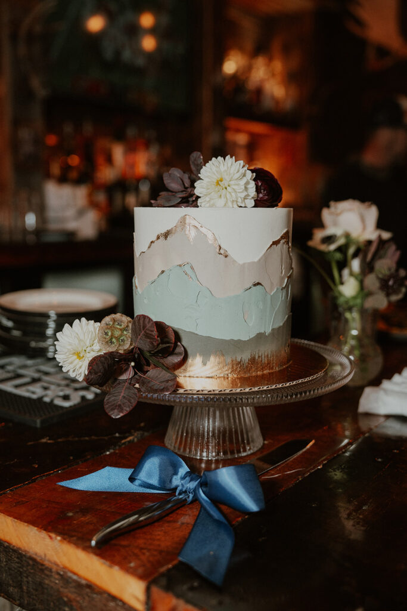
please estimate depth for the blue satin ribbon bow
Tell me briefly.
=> The camera is 31.5 inches from the blue satin ribbon bow.
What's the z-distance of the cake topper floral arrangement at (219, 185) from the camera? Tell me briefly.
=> About 34.7 inches from the camera.
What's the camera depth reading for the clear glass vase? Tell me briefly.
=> Roughly 47.1 inches.
